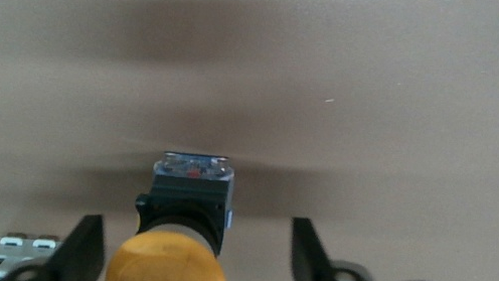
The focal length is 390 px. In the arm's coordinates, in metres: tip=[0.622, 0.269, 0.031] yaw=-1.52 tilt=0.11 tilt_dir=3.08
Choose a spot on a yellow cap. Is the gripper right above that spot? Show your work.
Yellow cap: at (164, 280)
Going straight down, the gripper lands at: (200, 233)
Gap right in the image ~ -0.007 m
Gap up in the image ~ 0.012 m, ignoring height (the point only appears below the landing spot because of the viewpoint)
Image right, in the arm's axes = (cos(yaw), sin(yaw)) = (cos(-1.52), sin(-1.52)) = (0.051, -0.999)
Image up, in the arm's axes = (-sin(yaw), cos(yaw)) = (0.999, 0.051)
Move = gap right * image right + gap up * image up = -0.007 * (0.051, -0.999) + 0.012 * (0.999, 0.051) = (0.012, 0.008) m
Goal = tip + move = (0.622, 0.269) + (0.012, 0.008) = (0.634, 0.277) m
Distance to move = sqrt(0.012**2 + 0.008**2) = 0.014 m
Lined up (within 0.02 m)? 0.014 < 0.02, so yes
